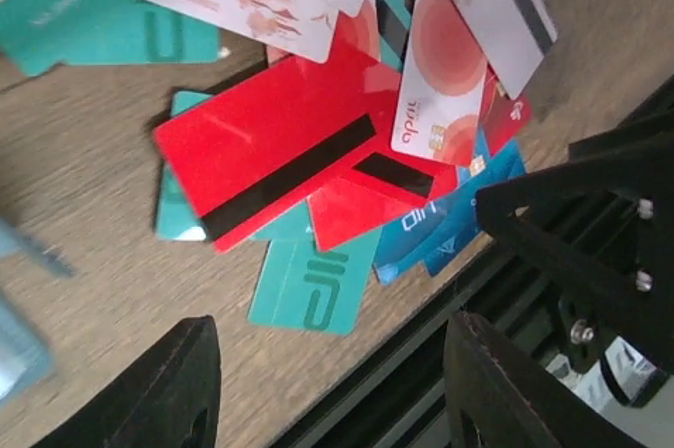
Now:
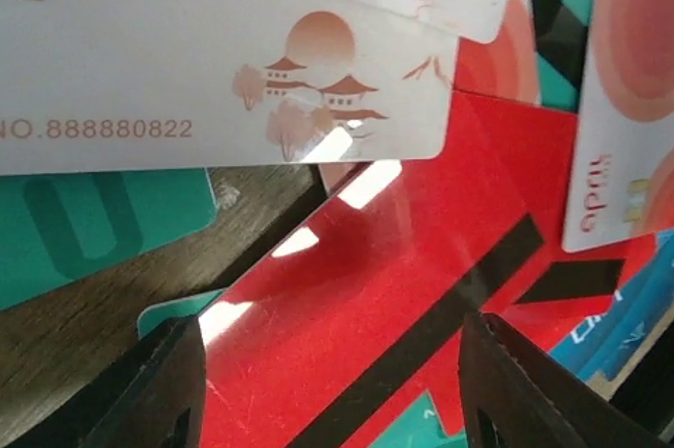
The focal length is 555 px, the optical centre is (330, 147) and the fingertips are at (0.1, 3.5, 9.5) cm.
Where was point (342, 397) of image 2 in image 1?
[261, 182]
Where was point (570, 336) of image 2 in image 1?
[400, 221]
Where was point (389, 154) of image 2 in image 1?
[301, 53]
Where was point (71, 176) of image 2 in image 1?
[165, 14]
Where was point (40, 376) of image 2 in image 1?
[124, 106]
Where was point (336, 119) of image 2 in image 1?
[278, 26]
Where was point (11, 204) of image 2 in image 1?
[140, 17]
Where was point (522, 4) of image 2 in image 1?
[371, 5]
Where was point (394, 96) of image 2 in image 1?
[306, 26]
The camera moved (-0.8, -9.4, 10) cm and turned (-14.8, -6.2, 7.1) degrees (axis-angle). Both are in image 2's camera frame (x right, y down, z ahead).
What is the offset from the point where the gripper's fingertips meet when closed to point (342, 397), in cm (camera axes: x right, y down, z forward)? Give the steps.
In image 1: (261, 182)
Lens distortion: small
With the camera's turn undone = (261, 182) rotated by (14.8, 6.2, -7.1) degrees = (317, 42)
Disparity in y = 42 − 397 = -355 px
Pixels from centre = 42 − 147 = -105 px
Depth = (focal length × move down − pixels from centre × move ahead) / disparity = (555 × (-9.4) − (-105) × 10) / (-355) = (-5217 − (-1050)) / (-355) = -4167 / (-355) = 11.7 cm
Right of the camera = (x − centre x) × depth / focal length = (342 − 330) × 11.7 / 555 = 0.3 cm
Down from the camera = (y − centre y) × depth / focal length = (397 − 147) × 11.7 / 555 = 5.3 cm
From the fingertips = (right, down, depth) − fingertips = (0.3, 5.3, 11.7) − (0.1, 3.5, 9.5) = (0.2, 1.8, 2.2) cm
Is that point where the fingertips would close? no
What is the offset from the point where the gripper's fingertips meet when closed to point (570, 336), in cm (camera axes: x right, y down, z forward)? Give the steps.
In image 1: (400, 221)
Lens distortion: small
With the camera's turn undone = (400, 221) rotated by (14.8, 6.2, -7.1) degrees = (462, 64)
Disparity in y = 64 − 336 = -272 px
Pixels from centre = 64 − 147 = -83 px
Depth = (focal length × move down − pixels from centre × move ahead) / disparity = (555 × (-9.4) − (-83) × 10) / (-272) = (-5217 − (-830)) / (-272) = -4387 / (-272) = 16.1 cm
Right of the camera = (x − centre x) × depth / focal length = (570 − 330) × 16.1 / 555 = 7.0 cm
Down from the camera = (y − centre y) × depth / focal length = (336 − 147) × 16.1 / 555 = 5.5 cm
From the fingertips = (right, down, depth) − fingertips = (7.0, 5.5, 16.1) − (0.1, 3.5, 9.5) = (6.9, 2.0, 6.6) cm
Is that point where the fingertips would close? no
